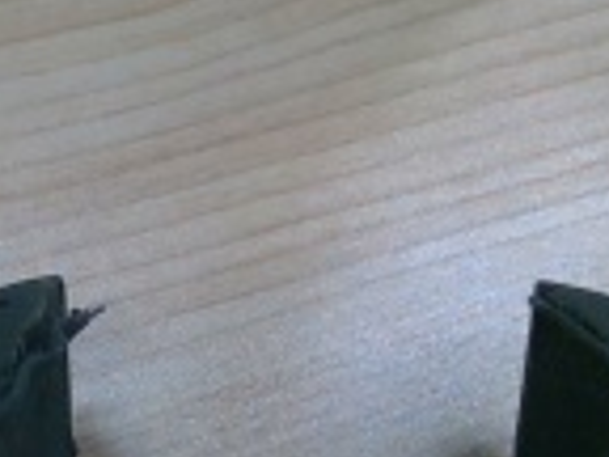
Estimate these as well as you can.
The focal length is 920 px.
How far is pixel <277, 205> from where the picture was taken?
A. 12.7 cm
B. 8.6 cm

A

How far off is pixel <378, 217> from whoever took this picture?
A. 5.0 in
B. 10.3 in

A

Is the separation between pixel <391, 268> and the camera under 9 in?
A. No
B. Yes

B

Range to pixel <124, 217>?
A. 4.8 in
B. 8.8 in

A

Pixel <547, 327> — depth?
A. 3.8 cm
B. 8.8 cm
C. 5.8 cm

B

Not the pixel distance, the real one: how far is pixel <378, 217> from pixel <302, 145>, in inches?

0.6 in

